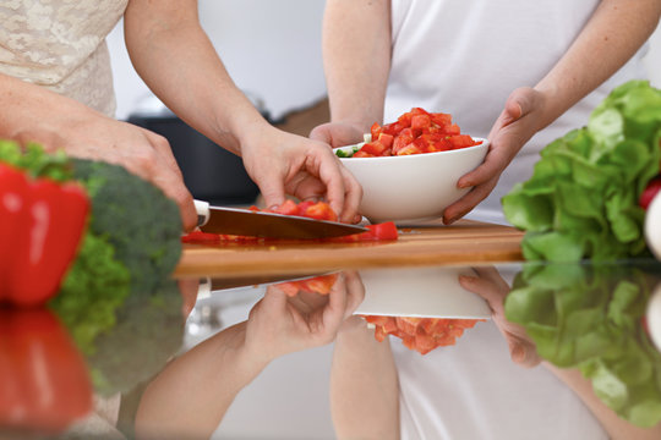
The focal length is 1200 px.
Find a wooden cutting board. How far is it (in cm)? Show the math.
Location: (356, 254)
Endpoints: (178, 267), (520, 240)
Size in pixels = sqrt((520 - 178)^2 + (267 - 240)^2) = 343 px
Actual size ≈ 34.7 cm
Depth = focal length * actual size / size in pixels = 1200 * 34.7 / 343 = 121.4 cm
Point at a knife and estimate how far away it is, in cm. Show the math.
Location: (267, 224)
Endpoints: (197, 216), (367, 230)
Size in pixels = sqrt((367 - 197)^2 + (230 - 216)^2) = 171 px
Actual size ≈ 18.3 cm
Depth = focal length * actual size / size in pixels = 1200 * 18.3 / 171 = 128.4 cm
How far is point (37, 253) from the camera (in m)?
0.91
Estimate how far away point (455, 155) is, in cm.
143.4
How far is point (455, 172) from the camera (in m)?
1.46
